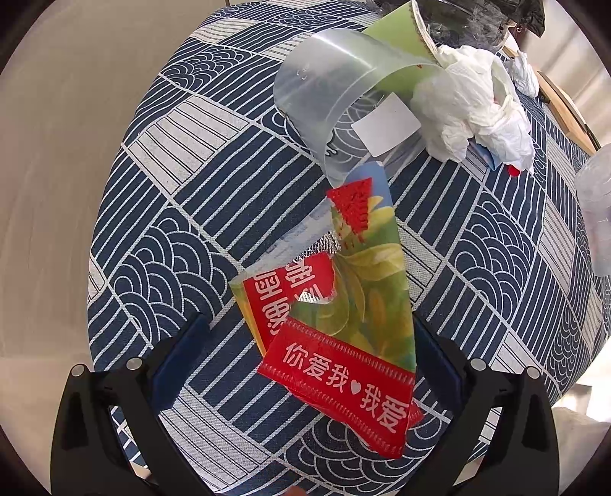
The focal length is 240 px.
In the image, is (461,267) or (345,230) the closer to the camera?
(345,230)

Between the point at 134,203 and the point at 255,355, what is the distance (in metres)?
0.13

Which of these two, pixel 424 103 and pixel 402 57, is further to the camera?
pixel 424 103

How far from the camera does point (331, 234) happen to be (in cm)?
11.8

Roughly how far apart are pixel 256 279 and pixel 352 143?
10.1 cm

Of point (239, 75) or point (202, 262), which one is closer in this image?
point (202, 262)

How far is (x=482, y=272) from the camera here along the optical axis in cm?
11.6

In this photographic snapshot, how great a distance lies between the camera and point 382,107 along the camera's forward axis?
0.12 metres

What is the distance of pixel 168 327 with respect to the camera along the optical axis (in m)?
0.11

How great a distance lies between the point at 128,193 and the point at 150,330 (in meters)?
0.10

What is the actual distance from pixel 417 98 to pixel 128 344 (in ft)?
0.73

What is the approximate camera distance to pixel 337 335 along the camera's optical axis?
0.09 meters

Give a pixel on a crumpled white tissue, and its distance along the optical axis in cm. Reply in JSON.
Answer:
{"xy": [474, 107], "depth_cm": 8.3}

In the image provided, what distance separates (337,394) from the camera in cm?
7.8

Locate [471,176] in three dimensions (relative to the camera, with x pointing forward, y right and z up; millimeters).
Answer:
(132, 120, 52)

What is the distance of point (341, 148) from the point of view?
0.442 feet

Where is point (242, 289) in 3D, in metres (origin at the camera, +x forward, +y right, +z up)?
(0.091, -0.025, -0.016)

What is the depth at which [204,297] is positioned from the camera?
115 mm
